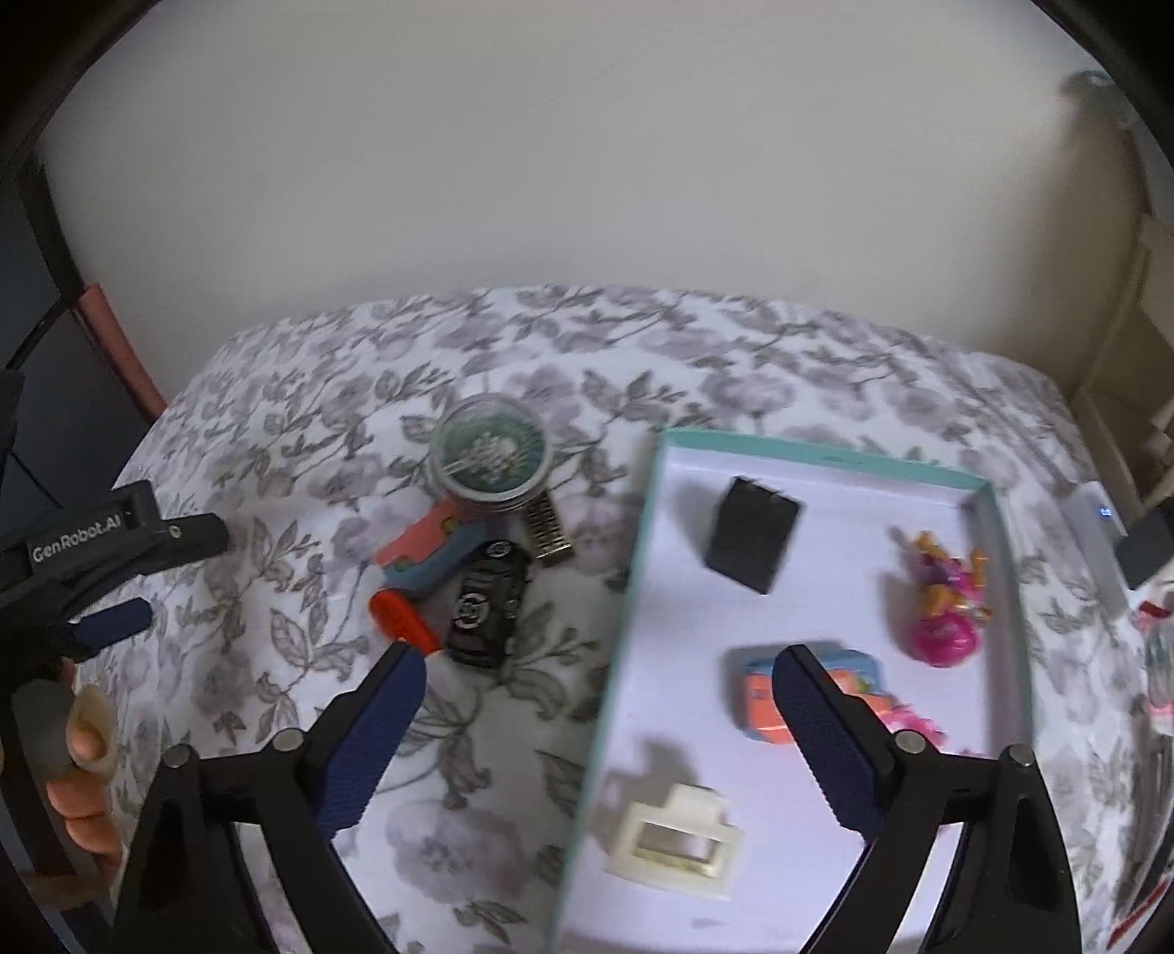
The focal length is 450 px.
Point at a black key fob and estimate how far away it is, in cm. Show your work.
Position in the image: (489, 599)
Endpoints: (457, 594), (518, 612)
Apparent size = sqrt((518 - 457)**2 + (612 - 594)**2) = 64 px
True size ~ 3.3 cm
Distance = focal length * true size / apparent size = 450 * 3.3 / 64 = 23.2 cm
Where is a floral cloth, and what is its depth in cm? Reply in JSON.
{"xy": [279, 456], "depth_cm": 35.2}
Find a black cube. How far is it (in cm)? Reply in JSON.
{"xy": [753, 533], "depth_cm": 19.7}
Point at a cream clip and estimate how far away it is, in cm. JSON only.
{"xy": [676, 837], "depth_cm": 14.9}
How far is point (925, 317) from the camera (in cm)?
35.0
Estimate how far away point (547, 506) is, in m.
0.263
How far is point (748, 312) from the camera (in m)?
0.380
